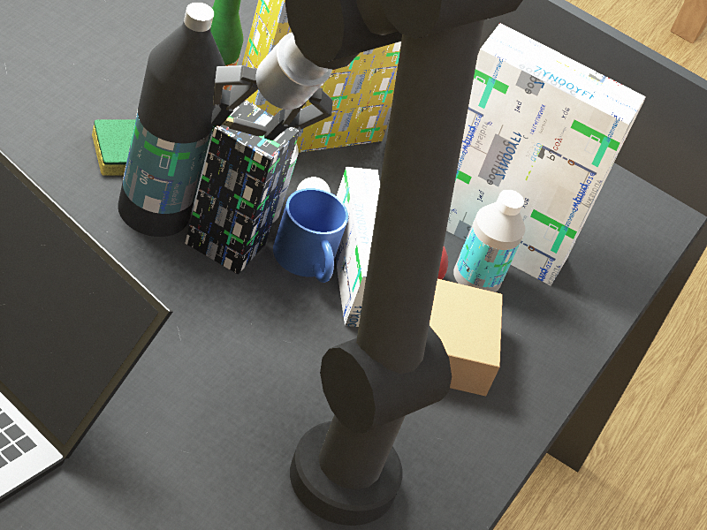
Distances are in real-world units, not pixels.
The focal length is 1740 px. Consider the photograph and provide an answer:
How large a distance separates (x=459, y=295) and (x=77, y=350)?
1.571 ft

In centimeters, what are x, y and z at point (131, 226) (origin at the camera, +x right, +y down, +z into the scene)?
(-26.4, -4.6, 207.1)

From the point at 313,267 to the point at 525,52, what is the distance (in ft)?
1.16

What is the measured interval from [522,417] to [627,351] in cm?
70.6

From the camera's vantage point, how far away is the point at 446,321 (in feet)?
6.62

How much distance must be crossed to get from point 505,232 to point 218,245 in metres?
0.34

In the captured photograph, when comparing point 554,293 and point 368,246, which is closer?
point 368,246

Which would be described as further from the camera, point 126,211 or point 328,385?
point 126,211

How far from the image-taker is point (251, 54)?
2117 millimetres

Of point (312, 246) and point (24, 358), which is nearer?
point (24, 358)

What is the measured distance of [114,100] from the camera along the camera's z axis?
2.21 metres

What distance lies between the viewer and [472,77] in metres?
1.54

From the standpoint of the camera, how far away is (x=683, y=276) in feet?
8.37

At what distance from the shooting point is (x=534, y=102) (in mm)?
2022

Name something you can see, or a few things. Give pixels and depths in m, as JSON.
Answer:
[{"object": "bottle", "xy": [491, 243], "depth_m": 2.075}, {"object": "USB stick", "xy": [246, 126], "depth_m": 1.840}]

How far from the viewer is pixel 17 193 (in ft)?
6.07

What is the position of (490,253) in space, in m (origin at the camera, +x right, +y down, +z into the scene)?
(0.164, -0.013, 2.086)

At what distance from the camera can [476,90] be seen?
6.720ft
